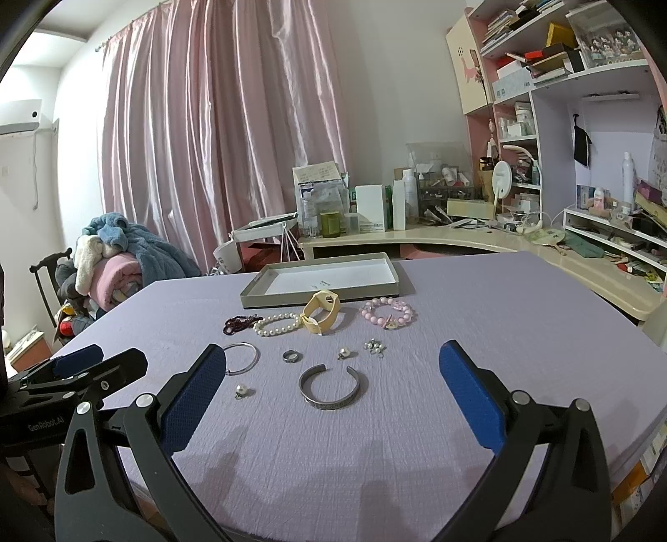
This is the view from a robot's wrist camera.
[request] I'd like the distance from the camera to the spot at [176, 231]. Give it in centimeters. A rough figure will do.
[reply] About 132 centimeters.
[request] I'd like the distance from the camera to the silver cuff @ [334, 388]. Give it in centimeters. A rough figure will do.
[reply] About 26 centimeters.
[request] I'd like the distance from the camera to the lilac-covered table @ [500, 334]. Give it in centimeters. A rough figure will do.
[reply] About 30 centimeters.
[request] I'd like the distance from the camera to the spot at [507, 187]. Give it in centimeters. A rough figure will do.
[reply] About 86 centimeters.
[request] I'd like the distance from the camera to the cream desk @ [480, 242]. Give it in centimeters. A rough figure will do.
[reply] About 74 centimeters.
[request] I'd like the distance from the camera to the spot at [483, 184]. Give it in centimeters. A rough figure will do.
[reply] About 106 centimeters.
